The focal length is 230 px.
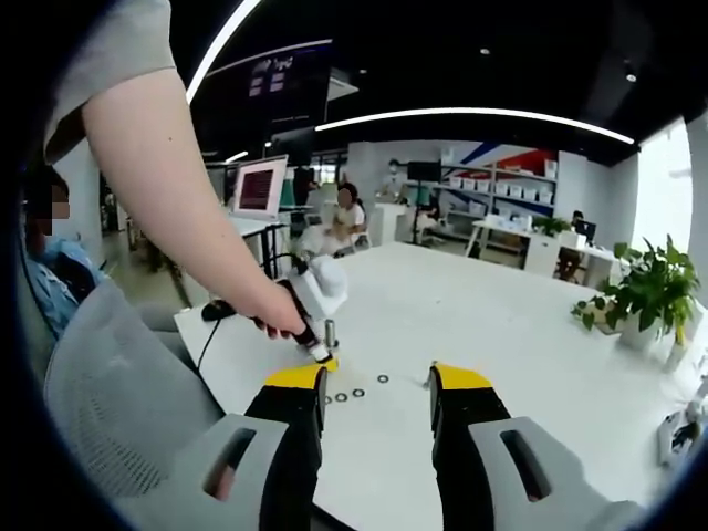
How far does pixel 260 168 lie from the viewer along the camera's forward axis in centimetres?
79.2

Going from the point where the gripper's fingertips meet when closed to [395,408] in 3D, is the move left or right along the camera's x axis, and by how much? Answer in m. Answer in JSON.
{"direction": "right", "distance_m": 0.025}

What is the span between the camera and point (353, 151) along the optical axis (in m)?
5.931

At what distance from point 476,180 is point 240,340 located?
17.702 ft

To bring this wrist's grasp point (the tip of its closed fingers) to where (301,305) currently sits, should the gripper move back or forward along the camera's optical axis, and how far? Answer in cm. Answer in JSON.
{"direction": "forward", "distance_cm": 15.7}

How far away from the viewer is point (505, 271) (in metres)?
0.954

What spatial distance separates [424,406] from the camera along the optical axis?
0.309 metres

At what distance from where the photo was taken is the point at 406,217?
4.152 metres

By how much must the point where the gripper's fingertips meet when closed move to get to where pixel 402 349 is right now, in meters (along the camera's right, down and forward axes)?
(0.051, 0.115, 0.323)

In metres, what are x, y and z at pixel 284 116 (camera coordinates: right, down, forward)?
(-0.290, -0.498, 0.635)

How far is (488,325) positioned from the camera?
0.532 m

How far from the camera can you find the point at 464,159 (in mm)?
4790

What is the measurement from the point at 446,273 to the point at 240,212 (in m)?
0.882

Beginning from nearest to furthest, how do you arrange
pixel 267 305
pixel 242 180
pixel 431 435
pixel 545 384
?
pixel 267 305 → pixel 431 435 → pixel 545 384 → pixel 242 180

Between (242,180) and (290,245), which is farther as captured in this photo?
(290,245)

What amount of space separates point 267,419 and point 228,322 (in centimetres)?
52.6

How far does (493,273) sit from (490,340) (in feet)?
1.747

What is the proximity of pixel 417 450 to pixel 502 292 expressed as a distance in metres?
0.656

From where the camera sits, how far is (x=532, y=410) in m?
0.265

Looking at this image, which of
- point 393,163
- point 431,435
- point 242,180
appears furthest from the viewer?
point 393,163

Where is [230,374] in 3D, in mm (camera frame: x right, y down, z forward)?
(-250, 195, 329)

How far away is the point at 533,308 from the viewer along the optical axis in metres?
0.616

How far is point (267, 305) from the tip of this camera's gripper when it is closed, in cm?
16.3

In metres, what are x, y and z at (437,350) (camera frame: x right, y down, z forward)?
(0.136, 0.175, 0.446)

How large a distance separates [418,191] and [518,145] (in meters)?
2.798

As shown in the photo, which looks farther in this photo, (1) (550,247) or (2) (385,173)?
(2) (385,173)

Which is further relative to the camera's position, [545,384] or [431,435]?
[545,384]
